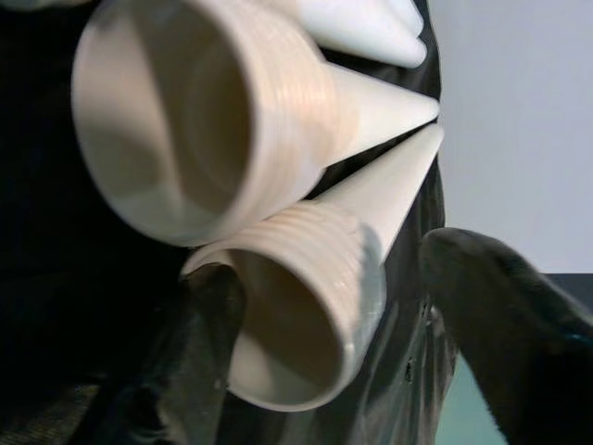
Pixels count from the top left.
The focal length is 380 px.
### What's the distance from my viewpoint to the point at (238, 384)?
About 3.9 in

### Can you estimate how far the point at (113, 184) is from the point at (82, 132)?
About 0.5 in

### For the log: distance between the point at (184, 291) and the point at (542, 313)?
About 2.6 in

### does the point at (82, 132) sit closer to the lens than the point at (542, 313) does
Nope

### Is the point at (536, 308) farther from the camera than the point at (279, 393)?
Nope

